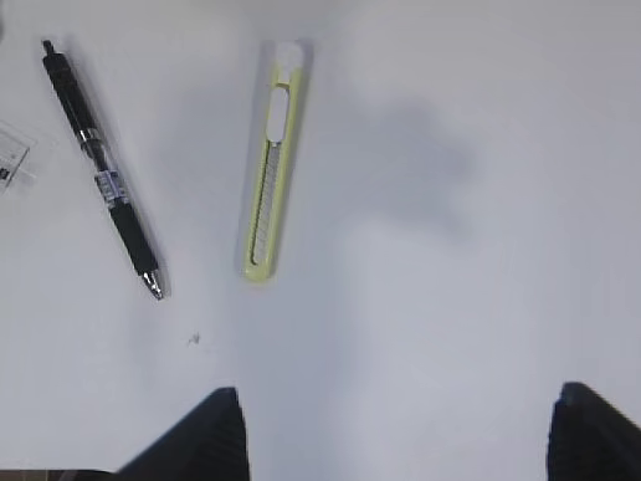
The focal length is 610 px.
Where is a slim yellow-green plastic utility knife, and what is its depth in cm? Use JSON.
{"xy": [271, 180], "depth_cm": 32.6}
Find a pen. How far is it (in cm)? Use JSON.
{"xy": [65, 83], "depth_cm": 31.8}
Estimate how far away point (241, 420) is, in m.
0.116
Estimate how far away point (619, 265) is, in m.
0.333
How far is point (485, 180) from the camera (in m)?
0.331
